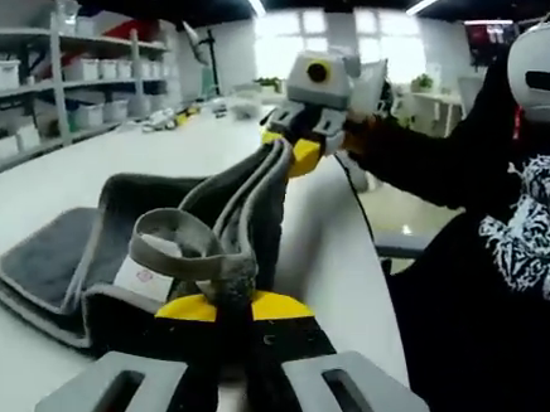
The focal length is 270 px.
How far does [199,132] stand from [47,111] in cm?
266.7

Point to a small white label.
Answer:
[139,279]

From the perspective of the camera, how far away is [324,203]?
34.2 centimetres

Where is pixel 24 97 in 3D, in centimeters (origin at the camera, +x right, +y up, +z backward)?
(-261.8, 108.4, -170.8)

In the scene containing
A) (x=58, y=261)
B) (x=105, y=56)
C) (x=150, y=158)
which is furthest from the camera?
(x=105, y=56)

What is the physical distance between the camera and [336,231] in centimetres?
27.9

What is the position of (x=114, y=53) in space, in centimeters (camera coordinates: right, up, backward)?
(-232.6, 223.9, -294.5)

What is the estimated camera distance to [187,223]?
116 mm

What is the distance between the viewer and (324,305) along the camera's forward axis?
0.614ft

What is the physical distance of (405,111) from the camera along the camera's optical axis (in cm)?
423.6

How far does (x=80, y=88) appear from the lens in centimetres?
256.2

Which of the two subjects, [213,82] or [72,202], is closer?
[72,202]

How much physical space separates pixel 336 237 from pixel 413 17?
21.980 feet

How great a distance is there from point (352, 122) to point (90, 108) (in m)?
3.165

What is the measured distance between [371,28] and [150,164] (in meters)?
6.131

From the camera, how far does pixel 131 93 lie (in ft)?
11.680

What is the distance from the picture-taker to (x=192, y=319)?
8.8 centimetres
